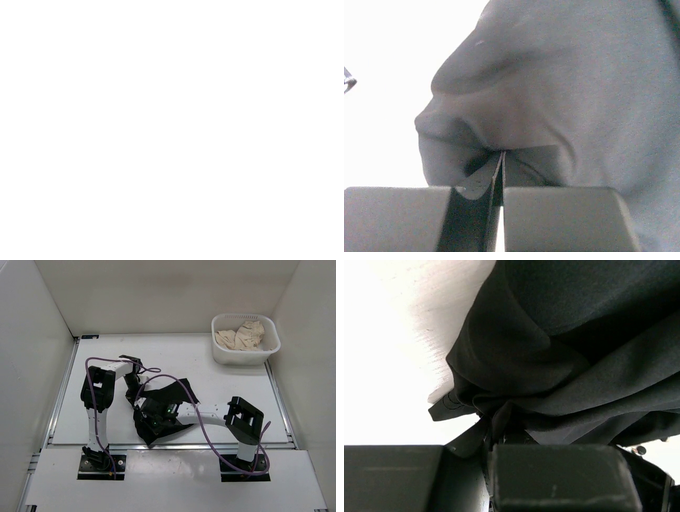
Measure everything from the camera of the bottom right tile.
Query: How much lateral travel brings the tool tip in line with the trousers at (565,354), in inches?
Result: right 1.4
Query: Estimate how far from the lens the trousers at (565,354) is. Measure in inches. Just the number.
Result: 4.2
